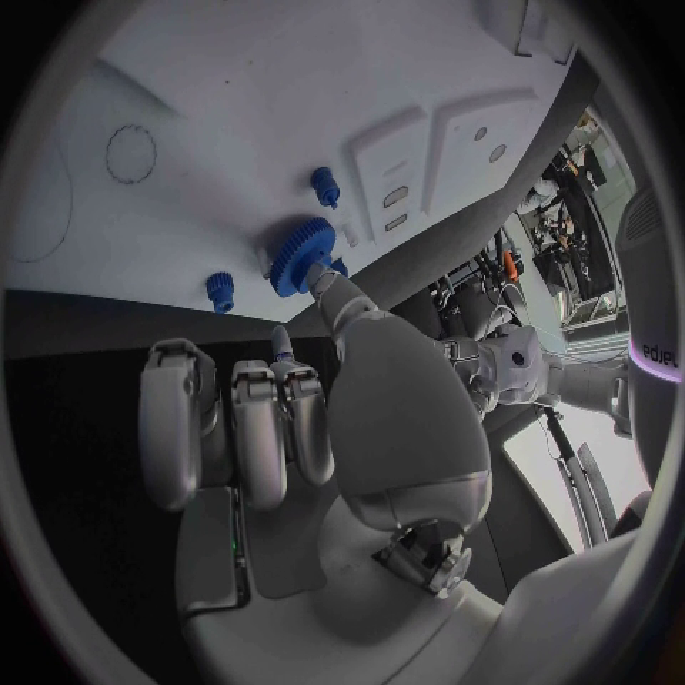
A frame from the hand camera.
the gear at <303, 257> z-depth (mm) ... 131
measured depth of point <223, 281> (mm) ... 127
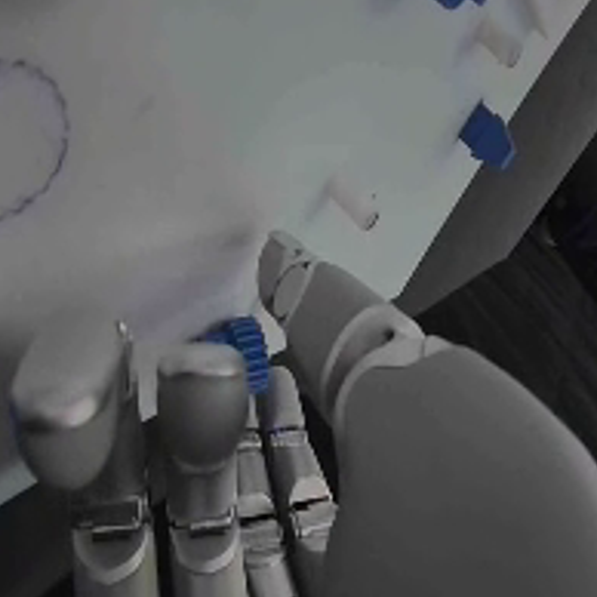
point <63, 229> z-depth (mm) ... 78
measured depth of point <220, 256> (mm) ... 124
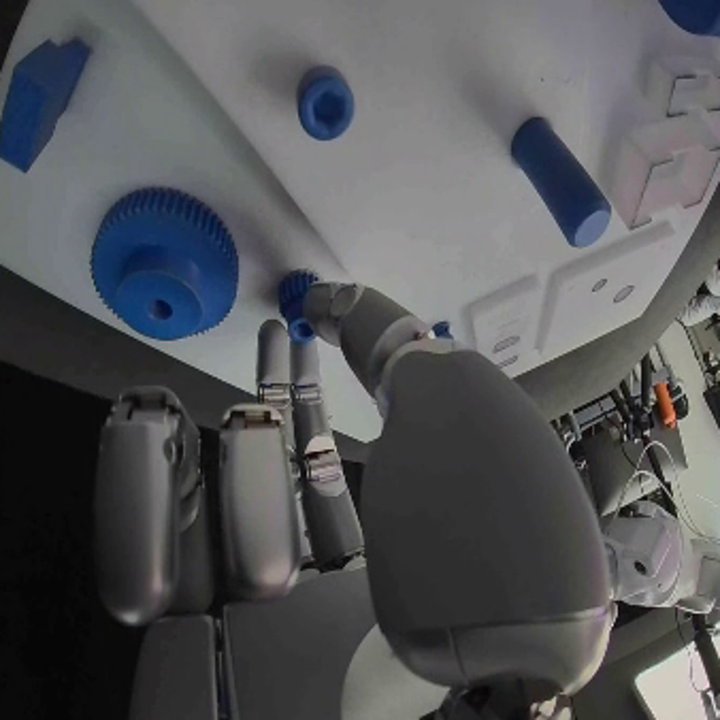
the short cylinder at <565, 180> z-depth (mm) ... 66
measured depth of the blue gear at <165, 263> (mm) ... 85
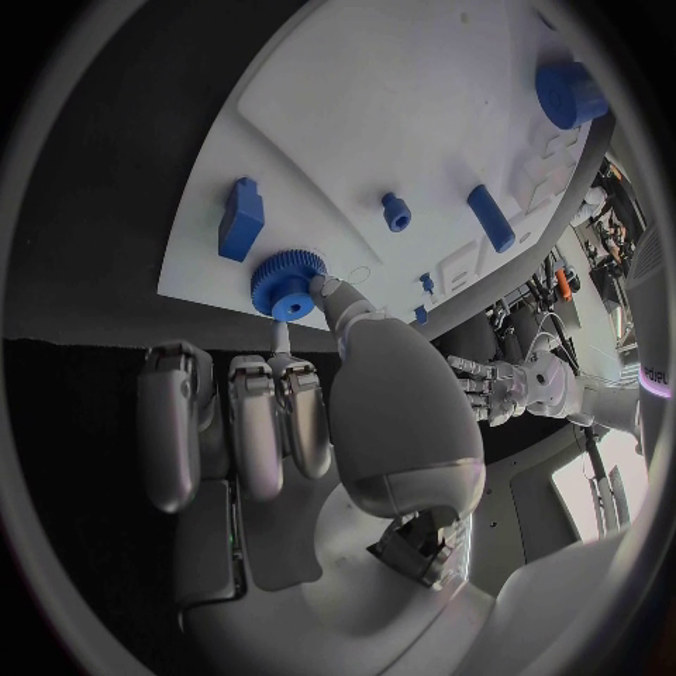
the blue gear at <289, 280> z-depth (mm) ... 124
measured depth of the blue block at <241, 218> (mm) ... 62
